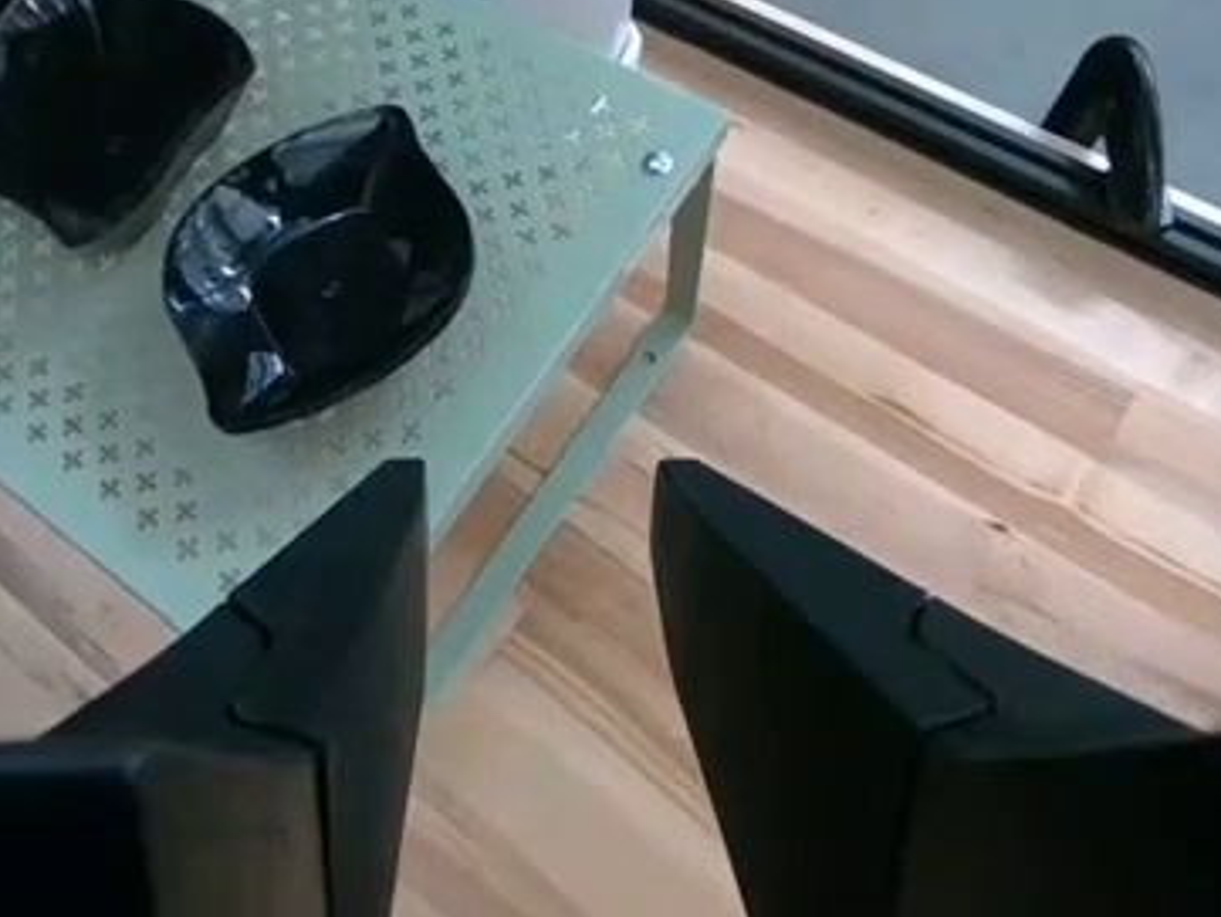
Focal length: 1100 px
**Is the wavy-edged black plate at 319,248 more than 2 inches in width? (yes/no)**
yes

